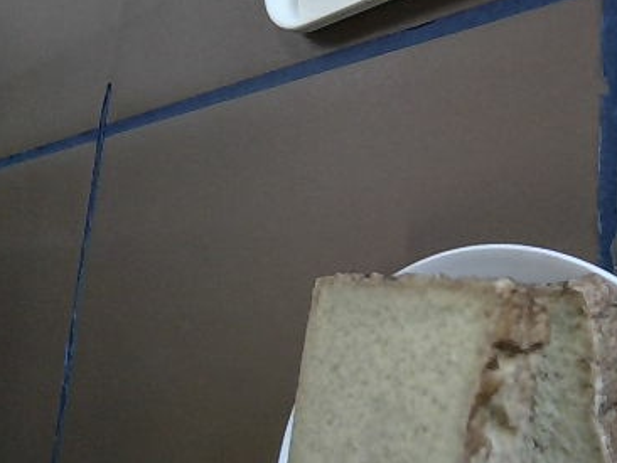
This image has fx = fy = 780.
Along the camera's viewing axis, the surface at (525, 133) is 302 mm out.
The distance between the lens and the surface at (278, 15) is 420 mm.
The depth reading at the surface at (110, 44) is 604 mm.
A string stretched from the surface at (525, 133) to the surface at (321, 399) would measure 143 mm.
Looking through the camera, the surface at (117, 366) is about 509 mm away.
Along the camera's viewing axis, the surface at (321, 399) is 224 mm out.
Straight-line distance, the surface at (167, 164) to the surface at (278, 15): 135 mm.
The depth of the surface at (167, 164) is 507 mm.
